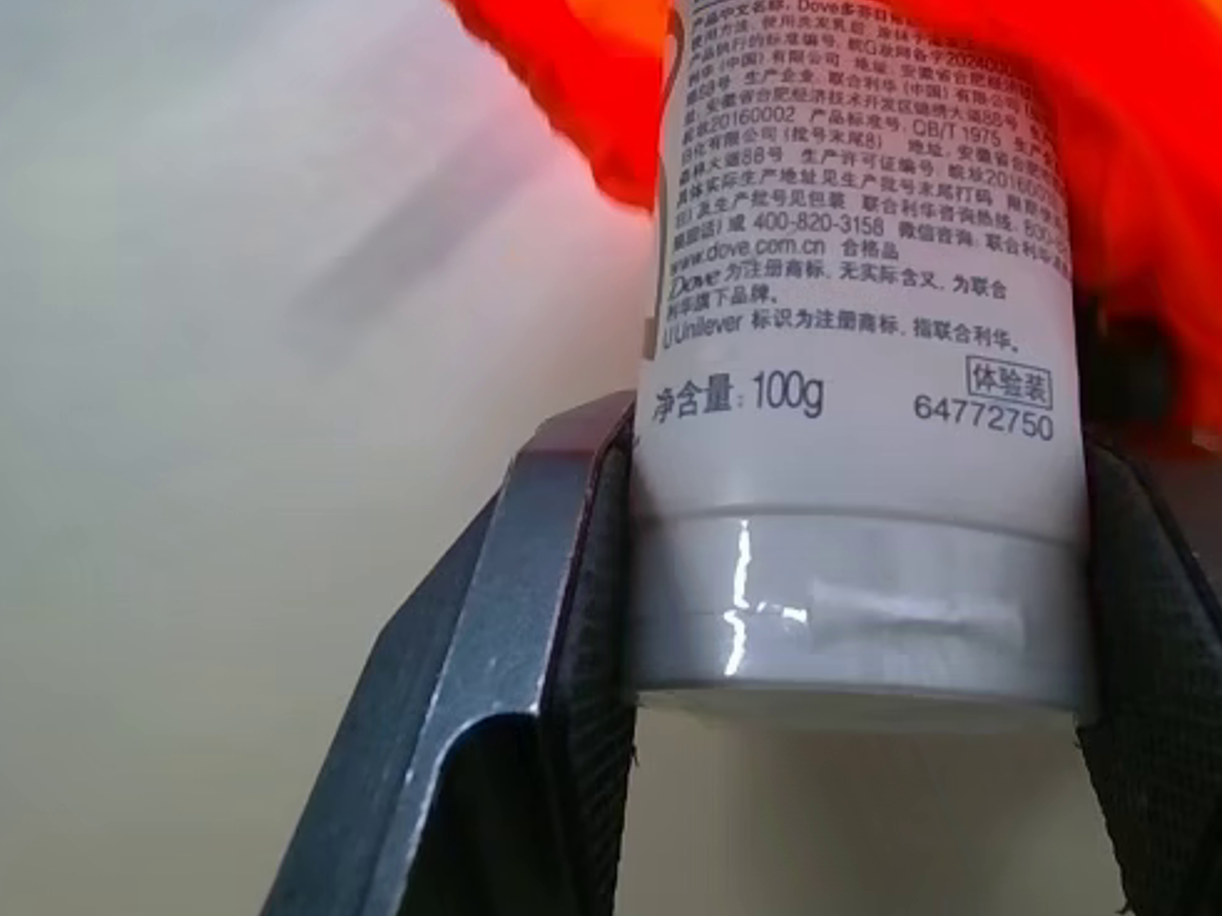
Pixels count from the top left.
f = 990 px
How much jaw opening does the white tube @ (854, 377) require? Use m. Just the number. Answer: 0.037
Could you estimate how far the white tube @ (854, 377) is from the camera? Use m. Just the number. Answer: 0.075
